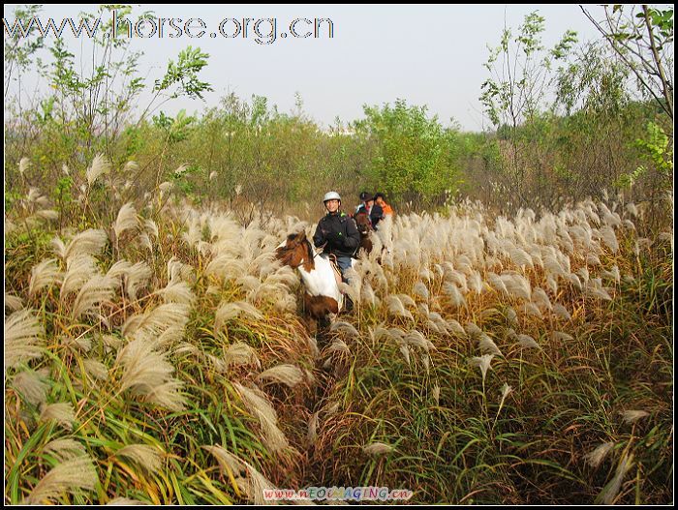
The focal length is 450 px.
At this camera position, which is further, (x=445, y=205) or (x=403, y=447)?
(x=445, y=205)

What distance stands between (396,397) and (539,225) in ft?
14.2

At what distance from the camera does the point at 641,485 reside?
2.93m

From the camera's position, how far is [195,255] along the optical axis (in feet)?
19.3

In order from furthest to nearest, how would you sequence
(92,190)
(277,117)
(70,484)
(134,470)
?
(277,117) > (92,190) > (134,470) > (70,484)

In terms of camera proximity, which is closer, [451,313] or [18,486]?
[18,486]

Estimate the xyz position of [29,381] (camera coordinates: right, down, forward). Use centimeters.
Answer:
(-151, 62, 221)

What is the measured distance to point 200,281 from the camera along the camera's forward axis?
5.03 m

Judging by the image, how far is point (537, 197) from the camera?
1096cm

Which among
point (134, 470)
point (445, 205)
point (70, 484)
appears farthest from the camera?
point (445, 205)

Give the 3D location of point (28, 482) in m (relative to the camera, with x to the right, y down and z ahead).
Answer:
(-1.69, 1.24, 2.47)

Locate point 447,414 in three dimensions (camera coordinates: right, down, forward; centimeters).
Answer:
(93, 137, 389)

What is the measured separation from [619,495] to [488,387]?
128cm

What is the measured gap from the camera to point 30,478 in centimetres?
245

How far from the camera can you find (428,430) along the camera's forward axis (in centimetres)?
378

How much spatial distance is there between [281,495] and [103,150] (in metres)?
4.99

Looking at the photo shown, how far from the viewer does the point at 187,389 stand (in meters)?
3.68

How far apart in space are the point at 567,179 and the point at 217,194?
919 cm

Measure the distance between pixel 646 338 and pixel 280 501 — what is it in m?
3.58

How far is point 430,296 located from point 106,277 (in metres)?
3.66

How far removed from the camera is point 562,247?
638 cm

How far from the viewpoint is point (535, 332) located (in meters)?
4.33

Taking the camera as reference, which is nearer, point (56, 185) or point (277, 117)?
point (56, 185)
